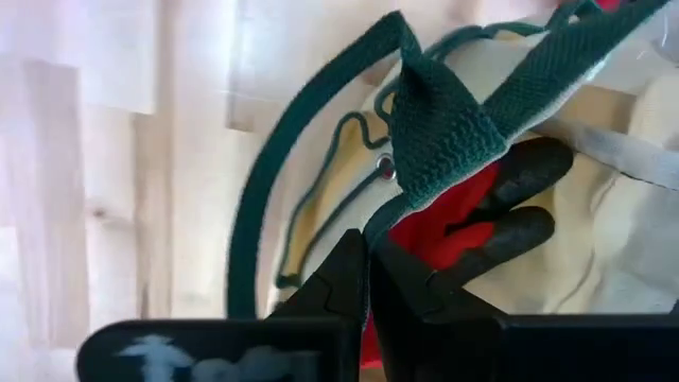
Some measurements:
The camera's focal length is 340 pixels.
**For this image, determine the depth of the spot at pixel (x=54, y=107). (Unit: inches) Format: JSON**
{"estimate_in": 8.1}

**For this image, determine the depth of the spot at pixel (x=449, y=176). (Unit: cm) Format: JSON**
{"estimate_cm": 8.9}

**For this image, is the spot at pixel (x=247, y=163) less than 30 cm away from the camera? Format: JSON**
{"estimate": true}

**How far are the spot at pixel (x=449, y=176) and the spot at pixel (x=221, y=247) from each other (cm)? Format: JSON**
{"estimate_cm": 20.0}

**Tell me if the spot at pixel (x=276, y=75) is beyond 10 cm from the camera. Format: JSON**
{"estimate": true}

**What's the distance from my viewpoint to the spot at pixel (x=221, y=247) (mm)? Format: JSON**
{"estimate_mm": 247}

